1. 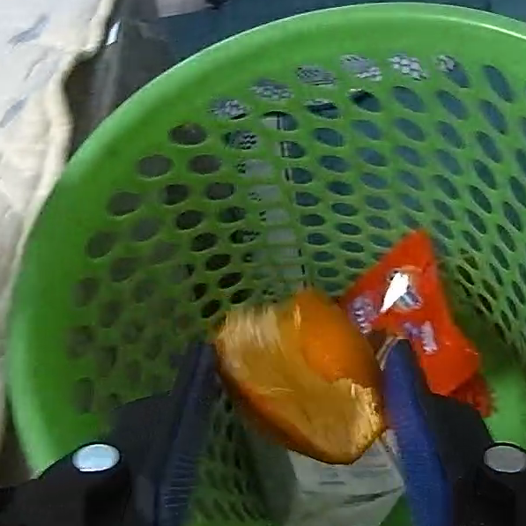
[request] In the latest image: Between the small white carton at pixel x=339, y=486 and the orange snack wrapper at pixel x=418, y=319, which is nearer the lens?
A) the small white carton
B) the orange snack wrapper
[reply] A
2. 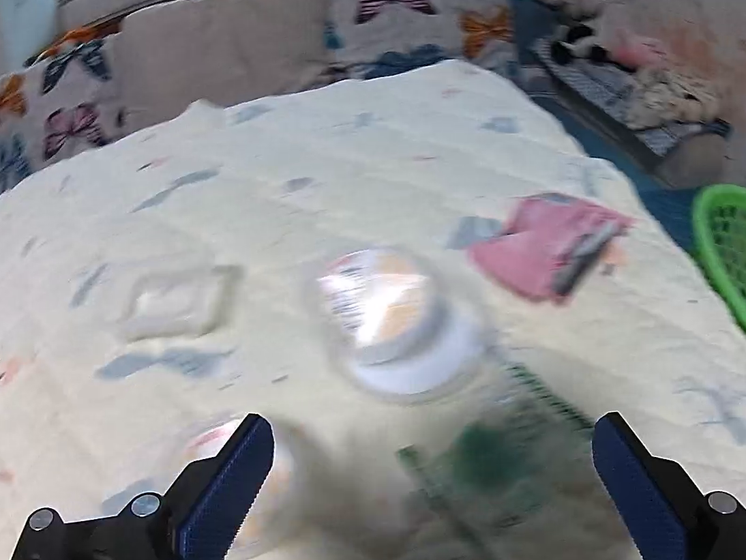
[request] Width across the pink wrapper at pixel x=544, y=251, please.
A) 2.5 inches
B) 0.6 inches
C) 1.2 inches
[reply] A
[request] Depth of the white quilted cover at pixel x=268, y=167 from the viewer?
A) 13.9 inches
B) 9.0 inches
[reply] A
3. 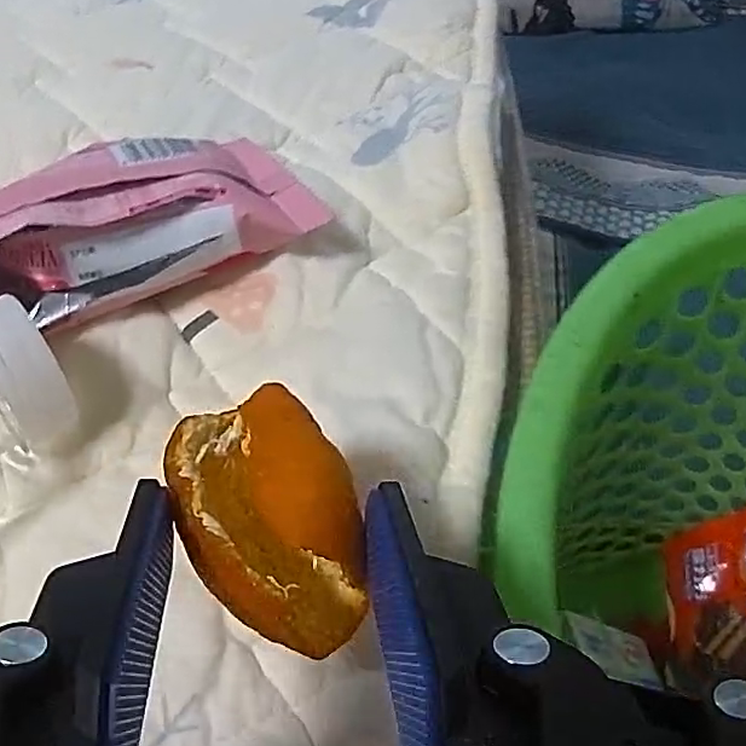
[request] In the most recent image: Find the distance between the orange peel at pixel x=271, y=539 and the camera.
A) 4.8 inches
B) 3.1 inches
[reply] A
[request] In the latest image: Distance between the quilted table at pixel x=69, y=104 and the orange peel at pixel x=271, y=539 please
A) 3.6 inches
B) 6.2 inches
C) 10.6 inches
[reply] C
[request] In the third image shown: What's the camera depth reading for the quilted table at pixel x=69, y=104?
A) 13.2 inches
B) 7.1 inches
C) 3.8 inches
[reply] A
